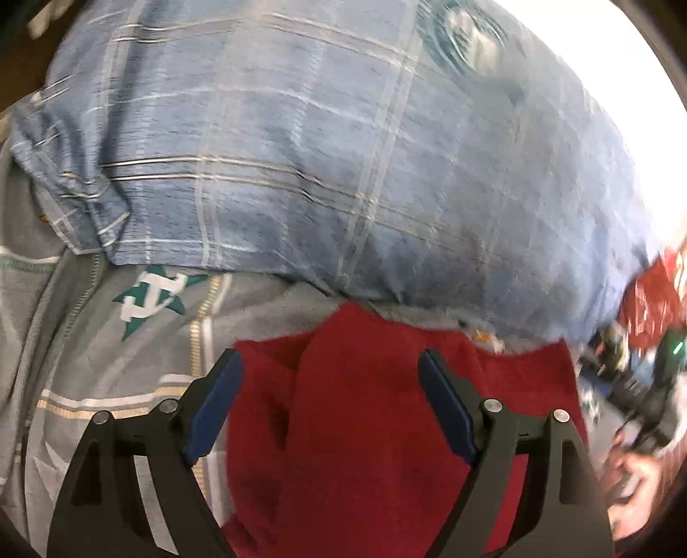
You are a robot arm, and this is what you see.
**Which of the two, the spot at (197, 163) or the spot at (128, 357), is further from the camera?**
The spot at (197, 163)

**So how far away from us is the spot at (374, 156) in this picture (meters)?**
0.216 m

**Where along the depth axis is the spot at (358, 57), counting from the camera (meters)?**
0.175 m

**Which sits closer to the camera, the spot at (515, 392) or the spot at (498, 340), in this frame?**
The spot at (515, 392)

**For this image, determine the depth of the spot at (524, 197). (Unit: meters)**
0.247 m

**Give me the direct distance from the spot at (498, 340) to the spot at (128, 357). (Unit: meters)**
0.437 m

